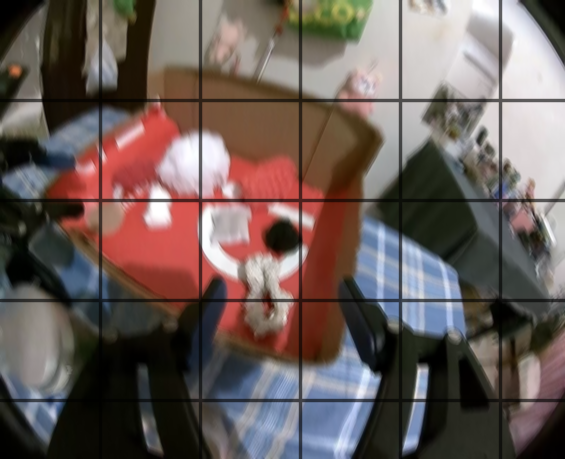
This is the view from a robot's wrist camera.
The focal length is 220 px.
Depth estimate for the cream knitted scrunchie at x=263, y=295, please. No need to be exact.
208 mm.
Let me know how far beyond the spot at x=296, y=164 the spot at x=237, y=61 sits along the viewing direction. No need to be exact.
569 mm.
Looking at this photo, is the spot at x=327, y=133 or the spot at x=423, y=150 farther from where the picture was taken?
The spot at x=423, y=150.
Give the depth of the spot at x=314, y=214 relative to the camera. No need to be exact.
312 mm.
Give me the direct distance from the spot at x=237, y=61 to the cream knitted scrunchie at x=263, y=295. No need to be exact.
1179 mm.
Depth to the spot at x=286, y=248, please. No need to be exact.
241 mm.
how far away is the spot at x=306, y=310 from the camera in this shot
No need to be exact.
209 mm.
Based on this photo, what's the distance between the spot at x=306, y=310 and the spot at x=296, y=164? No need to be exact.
216 mm.
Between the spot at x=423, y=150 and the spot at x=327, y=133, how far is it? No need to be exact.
955 mm.
